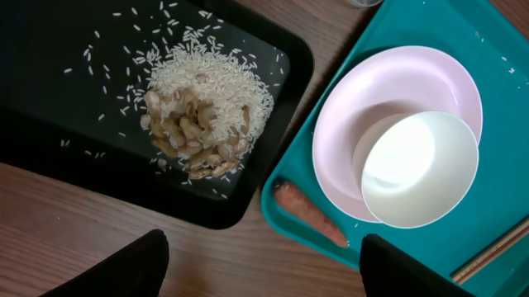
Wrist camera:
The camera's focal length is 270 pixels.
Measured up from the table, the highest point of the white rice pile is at 2 centimetres.
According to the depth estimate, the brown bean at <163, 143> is 25 centimetres from the camera.
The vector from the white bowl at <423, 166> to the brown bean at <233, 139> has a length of 21 centimetres.
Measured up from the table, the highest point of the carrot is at 3 centimetres.
